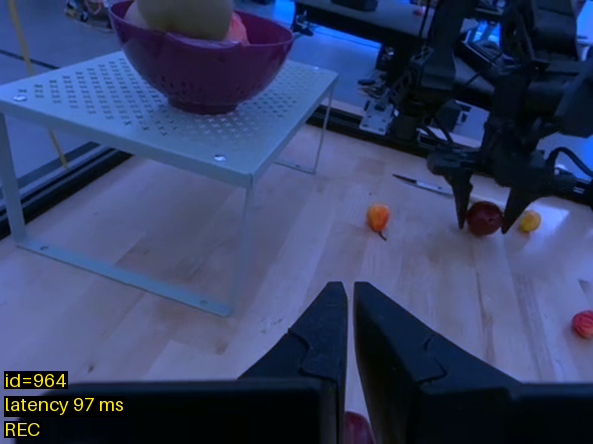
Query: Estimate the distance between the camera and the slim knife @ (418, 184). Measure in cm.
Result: 65 cm
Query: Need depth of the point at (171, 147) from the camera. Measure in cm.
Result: 30 cm
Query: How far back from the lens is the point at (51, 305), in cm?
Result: 35 cm
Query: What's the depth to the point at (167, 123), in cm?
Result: 33 cm
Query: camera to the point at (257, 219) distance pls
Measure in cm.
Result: 50 cm
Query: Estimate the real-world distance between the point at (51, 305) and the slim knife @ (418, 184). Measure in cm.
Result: 53 cm
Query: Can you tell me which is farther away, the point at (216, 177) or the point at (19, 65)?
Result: the point at (19, 65)
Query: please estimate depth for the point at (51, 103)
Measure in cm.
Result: 32 cm
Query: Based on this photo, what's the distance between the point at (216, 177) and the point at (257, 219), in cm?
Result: 21 cm
